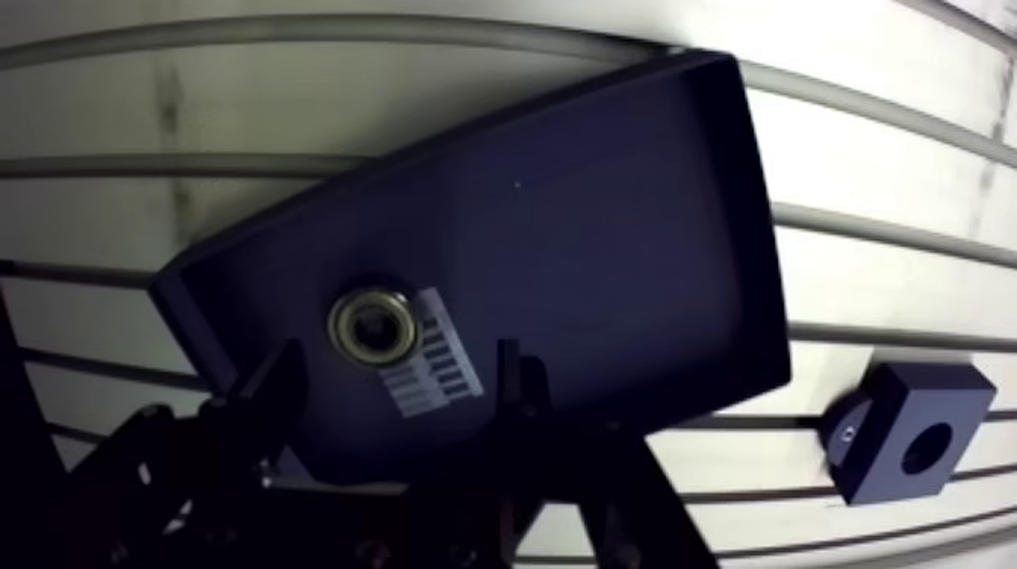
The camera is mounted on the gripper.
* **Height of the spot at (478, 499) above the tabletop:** 12.4 cm.
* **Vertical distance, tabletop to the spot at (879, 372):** 0.0 cm.
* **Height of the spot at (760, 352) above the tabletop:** 1.8 cm.
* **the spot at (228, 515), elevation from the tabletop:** 13.2 cm.
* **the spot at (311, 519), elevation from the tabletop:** 12.8 cm.
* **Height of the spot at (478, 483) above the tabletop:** 11.9 cm.
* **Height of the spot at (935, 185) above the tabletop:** 0.0 cm.
